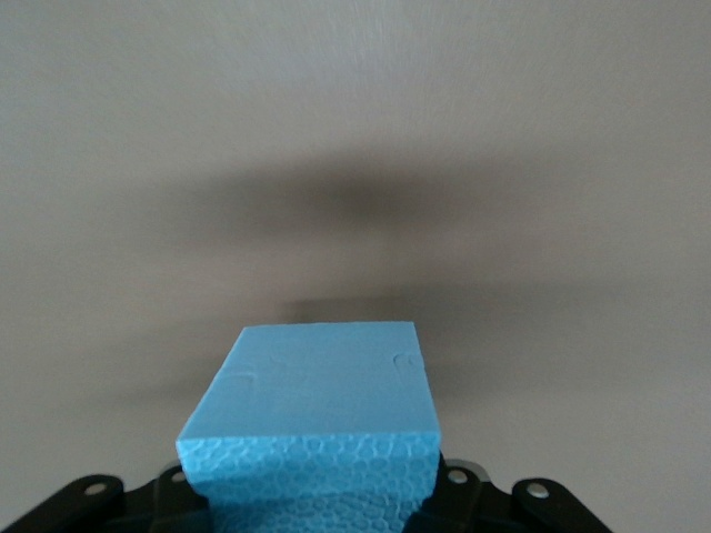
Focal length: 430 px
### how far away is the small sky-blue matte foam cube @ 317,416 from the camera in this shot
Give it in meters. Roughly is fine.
0.10 m

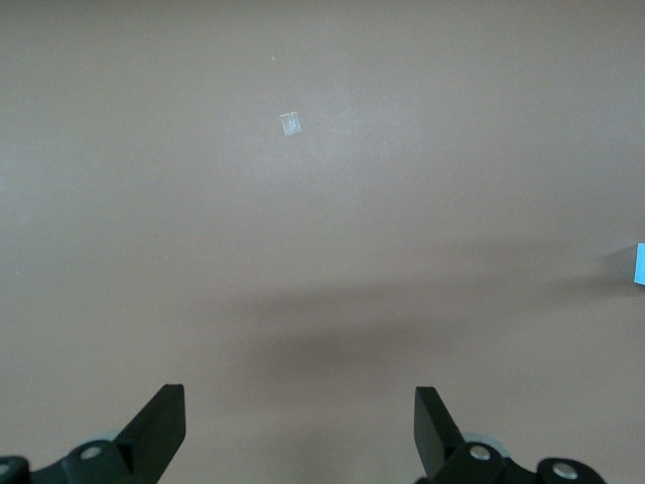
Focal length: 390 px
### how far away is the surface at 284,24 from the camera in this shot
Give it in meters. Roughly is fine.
0.54 m

